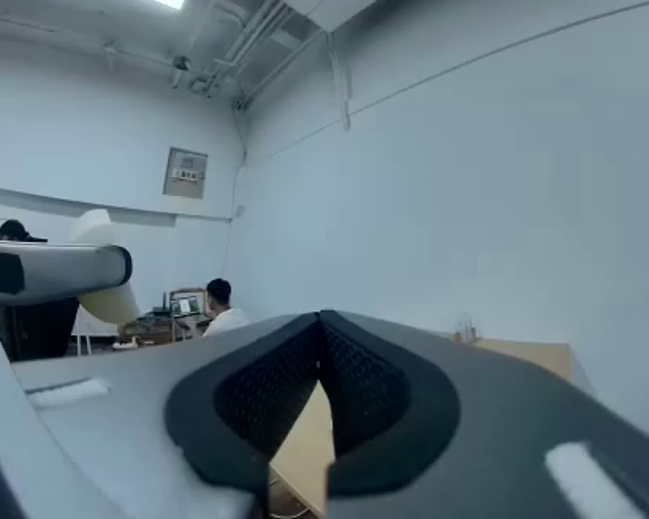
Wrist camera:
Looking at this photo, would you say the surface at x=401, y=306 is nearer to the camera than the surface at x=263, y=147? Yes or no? Yes.
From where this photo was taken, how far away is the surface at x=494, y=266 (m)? 0.91 m.
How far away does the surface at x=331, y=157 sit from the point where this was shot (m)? 1.50 m.
